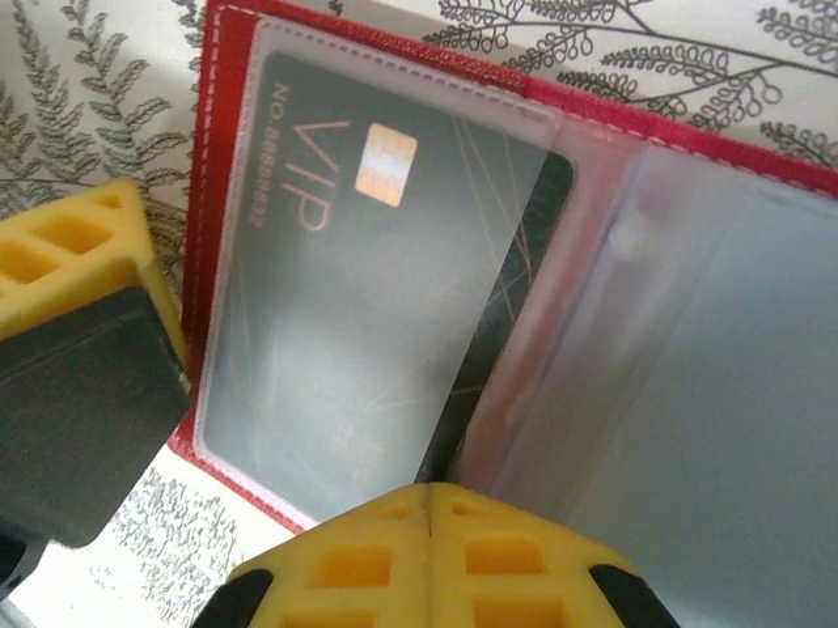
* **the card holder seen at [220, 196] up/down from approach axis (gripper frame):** 2.0 inches up
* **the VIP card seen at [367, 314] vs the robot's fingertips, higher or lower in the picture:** higher
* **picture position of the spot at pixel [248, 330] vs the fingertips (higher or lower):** higher
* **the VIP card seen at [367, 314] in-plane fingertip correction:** 0.4 inches left / 1.3 inches up
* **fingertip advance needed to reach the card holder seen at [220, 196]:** 1.1 inches
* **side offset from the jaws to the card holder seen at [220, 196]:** 1.6 inches left
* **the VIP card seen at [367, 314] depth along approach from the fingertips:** 0.5 inches
